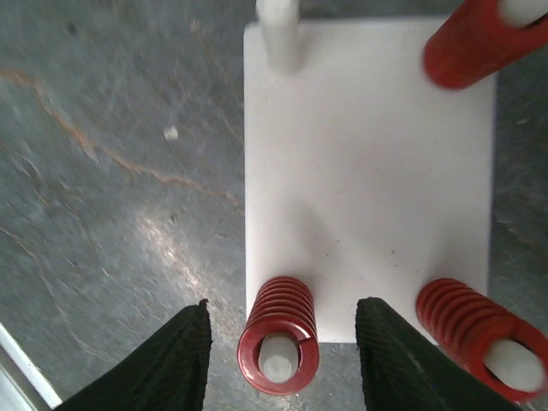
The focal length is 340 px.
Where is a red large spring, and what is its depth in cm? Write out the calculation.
Pixel: (278, 342)
Edge pixels: (242, 336), (316, 336)
Size in the image = 316 − 242 = 74 px
Actual size ≈ 2.7 cm
Depth = focal length × actual size ÷ size in the image = 340 × 2.7 ÷ 74 = 12.4 cm
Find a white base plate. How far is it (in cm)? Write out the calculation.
Pixel: (368, 171)
Edge pixels: (245, 181), (492, 179)
Size in the image = √((492 − 245)² + (181 − 179)²) = 247 px
Actual size ≈ 12.0 cm
Depth = focal length × actual size ÷ size in the image = 340 × 12.0 ÷ 247 = 16.5 cm
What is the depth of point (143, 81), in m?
0.188
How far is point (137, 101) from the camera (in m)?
0.189
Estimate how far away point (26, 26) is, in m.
0.192
